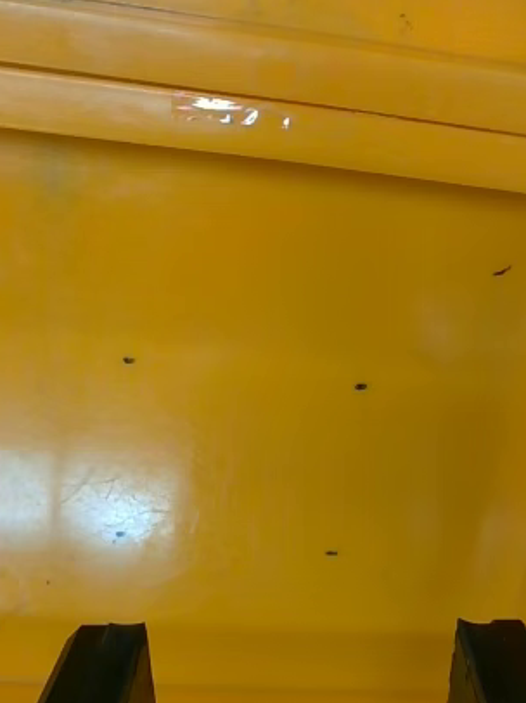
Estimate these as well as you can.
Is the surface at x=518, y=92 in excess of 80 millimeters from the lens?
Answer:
yes
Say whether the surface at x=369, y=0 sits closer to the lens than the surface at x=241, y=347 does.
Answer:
yes
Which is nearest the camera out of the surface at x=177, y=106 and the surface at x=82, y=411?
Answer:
surface at x=177, y=106
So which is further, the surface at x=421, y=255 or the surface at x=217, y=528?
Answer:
surface at x=217, y=528
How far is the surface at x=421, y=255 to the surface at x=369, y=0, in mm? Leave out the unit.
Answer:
93
